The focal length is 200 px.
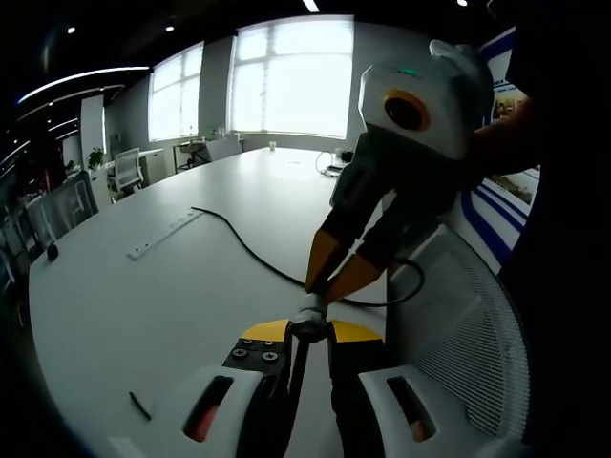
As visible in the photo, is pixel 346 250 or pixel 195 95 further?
pixel 195 95

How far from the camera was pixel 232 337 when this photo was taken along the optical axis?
0.26 meters

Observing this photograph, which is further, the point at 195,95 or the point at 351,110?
the point at 195,95

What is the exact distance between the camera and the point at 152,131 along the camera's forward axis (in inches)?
127.28

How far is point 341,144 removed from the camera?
2317 mm

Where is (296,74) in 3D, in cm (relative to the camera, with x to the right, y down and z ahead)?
(-16.2, -205.5, 208.0)

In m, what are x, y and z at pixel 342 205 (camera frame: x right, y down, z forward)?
(0.024, -0.018, 0.145)

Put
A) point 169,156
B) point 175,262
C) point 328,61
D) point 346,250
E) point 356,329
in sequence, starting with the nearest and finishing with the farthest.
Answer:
point 356,329
point 346,250
point 175,262
point 328,61
point 169,156

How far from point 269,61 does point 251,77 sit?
1.213 ft

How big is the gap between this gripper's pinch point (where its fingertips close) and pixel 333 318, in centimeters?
21.6

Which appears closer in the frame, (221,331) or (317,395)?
(317,395)

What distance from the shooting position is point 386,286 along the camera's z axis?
1.242ft

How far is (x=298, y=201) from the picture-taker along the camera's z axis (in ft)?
2.41

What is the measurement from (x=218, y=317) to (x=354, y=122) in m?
2.45

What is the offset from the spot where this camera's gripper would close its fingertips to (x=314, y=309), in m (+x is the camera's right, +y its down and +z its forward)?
(0.000, -0.009, 0.005)

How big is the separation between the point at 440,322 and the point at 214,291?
385 mm

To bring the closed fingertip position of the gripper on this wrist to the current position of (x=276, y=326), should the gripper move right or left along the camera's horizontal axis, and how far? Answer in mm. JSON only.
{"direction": "left", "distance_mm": 21}

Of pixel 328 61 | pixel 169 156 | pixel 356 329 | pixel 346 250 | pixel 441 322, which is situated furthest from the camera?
pixel 169 156

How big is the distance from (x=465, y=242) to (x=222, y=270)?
1.479 feet

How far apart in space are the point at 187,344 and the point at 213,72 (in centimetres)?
370.8

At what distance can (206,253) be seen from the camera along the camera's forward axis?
1.414 feet

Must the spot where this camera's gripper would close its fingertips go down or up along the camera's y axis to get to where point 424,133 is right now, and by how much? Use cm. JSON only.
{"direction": "up", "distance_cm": 11.4}

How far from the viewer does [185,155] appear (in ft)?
9.72

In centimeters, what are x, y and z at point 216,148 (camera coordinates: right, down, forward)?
(-78.6, -70.2, 149.0)

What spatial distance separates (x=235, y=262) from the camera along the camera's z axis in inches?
16.26

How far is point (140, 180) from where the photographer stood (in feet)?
7.76

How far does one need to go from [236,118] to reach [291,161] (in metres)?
2.00
